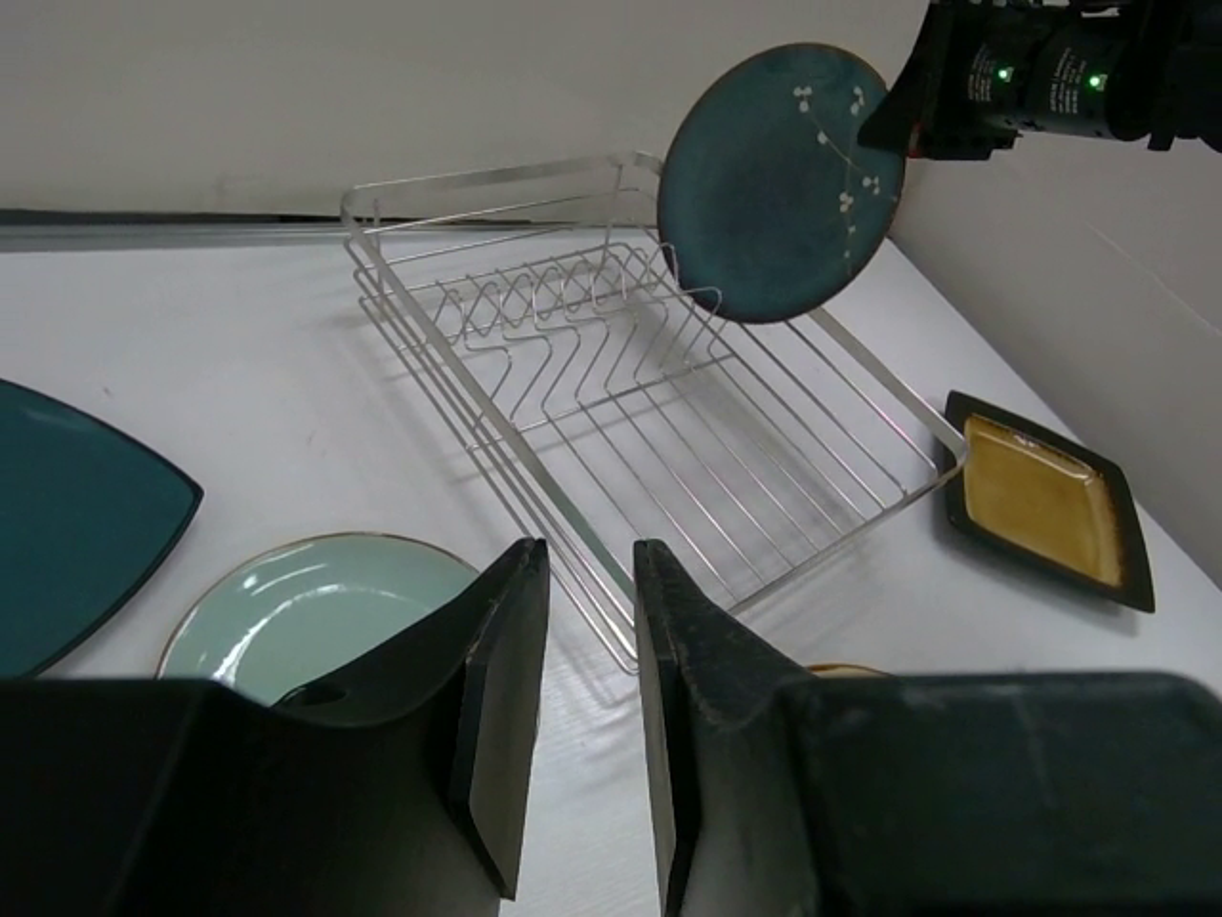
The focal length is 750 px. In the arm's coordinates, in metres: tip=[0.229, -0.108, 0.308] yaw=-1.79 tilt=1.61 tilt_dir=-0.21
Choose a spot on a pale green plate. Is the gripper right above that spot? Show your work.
Pale green plate: pixel (312, 602)
Where the gripper would land: (443, 890)
Error right in the picture ≈ -0.097 m
Error up in the picture ≈ 0.143 m
Picture right, in the arm's axes = (cos(yaw), sin(yaw)) = (cos(-1.79), sin(-1.79)) = (-0.217, -0.976)
Picture up, in the arm's axes = (-sin(yaw), cos(yaw)) = (0.976, -0.217)
Move = error right × picture right + error up × picture up = -0.097 × (-0.217, -0.976) + 0.143 × (0.976, -0.217) = (0.161, 0.064) m
Goal = tip + move = (0.229, -0.108) + (0.161, 0.064) = (0.390, -0.044) m
Distance to move = √(0.161² + 0.064²) = 0.173 m
Lined up (within 0.02 m)? 0.173 ≥ 0.02, so no
